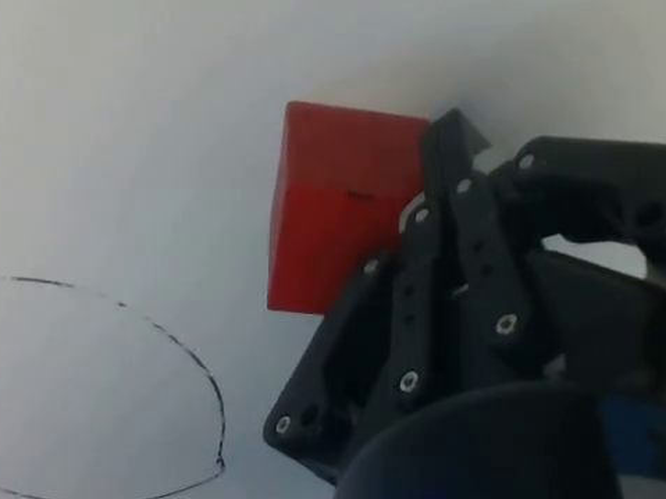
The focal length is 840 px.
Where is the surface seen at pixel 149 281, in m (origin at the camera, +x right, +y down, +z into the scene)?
(-0.070, 0.012, 0.326)

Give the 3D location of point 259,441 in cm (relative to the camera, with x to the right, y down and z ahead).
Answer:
(-3.4, 8.8, 38.9)

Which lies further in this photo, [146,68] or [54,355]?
[54,355]

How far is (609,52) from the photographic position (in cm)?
27.3

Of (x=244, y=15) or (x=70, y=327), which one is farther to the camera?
(x=70, y=327)

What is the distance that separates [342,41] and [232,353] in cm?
14.5

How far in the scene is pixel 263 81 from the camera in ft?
0.91

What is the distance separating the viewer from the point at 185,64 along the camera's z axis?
0.27m

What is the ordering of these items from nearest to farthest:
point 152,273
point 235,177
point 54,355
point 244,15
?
1. point 244,15
2. point 235,177
3. point 152,273
4. point 54,355

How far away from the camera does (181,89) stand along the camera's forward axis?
0.28 metres

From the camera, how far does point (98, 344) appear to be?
346 mm

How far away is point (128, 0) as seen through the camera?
0.26m

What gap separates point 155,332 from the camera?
343 mm

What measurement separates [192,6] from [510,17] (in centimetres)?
9.8

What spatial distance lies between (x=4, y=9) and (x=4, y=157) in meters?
0.05

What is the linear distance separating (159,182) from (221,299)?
58mm

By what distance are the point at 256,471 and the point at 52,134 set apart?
0.640 feet

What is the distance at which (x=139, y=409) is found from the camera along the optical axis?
372mm

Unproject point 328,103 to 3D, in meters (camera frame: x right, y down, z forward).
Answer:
(-0.001, -0.048, 0.281)

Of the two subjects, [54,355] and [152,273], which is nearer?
[152,273]

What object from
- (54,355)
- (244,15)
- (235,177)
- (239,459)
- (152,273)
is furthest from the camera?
(239,459)

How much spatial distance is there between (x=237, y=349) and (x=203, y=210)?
0.236 ft

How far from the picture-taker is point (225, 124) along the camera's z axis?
28.5 centimetres
